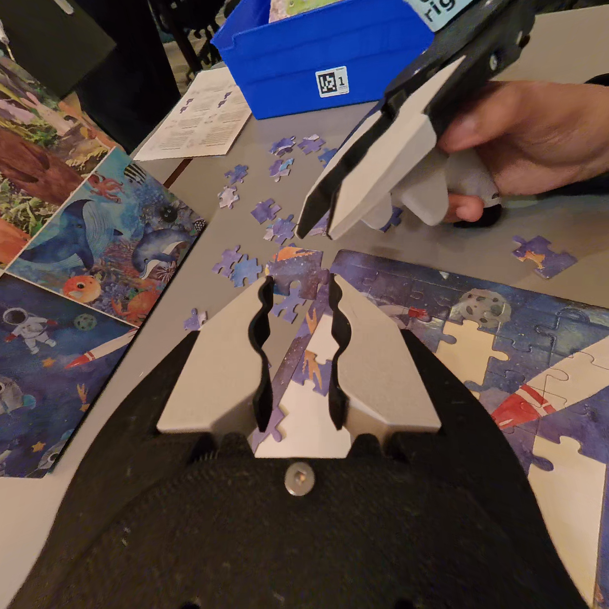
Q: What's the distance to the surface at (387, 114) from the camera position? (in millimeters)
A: about 161 millimeters
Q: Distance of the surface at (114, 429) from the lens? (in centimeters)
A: about 6.2 centimeters
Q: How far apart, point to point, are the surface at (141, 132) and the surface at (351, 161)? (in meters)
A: about 0.945 meters
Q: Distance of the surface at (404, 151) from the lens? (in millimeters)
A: about 115 millimeters
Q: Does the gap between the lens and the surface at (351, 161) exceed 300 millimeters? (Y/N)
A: N
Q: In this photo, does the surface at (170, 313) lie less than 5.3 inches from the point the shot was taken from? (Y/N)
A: N
